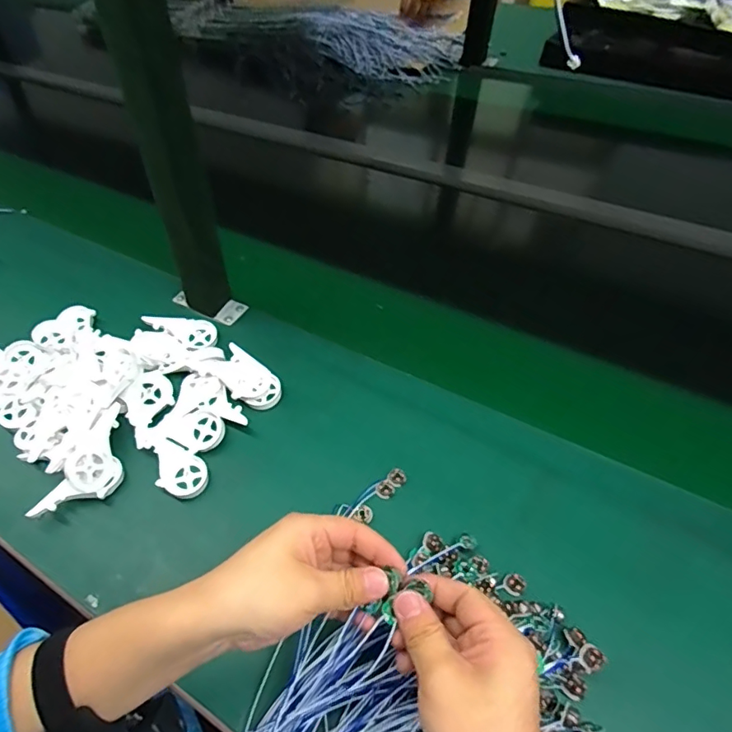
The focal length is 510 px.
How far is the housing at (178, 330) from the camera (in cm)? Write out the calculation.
Endpoints: (143, 322), (217, 330)
Physical span: about 9.4 cm
Span in the image = sqrt((217 - 143)^2 + (330 - 322)^2) = 74 px
Distance = focal length * physical span / span in the image = 510 * 9.4 / 74 = 64.8 cm
